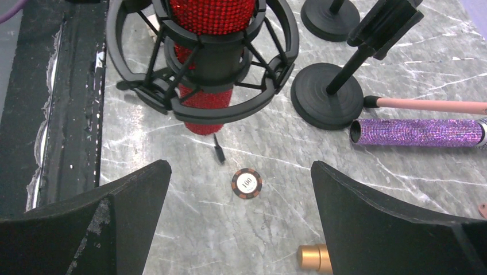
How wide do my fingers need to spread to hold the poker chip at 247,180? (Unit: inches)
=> Roughly 1.6 in.
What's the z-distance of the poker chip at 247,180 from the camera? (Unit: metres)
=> Depth: 0.330 m.
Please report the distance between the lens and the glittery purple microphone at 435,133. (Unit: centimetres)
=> Depth: 35.2 cm.
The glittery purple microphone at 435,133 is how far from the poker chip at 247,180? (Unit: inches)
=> My estimate is 10.9 in.
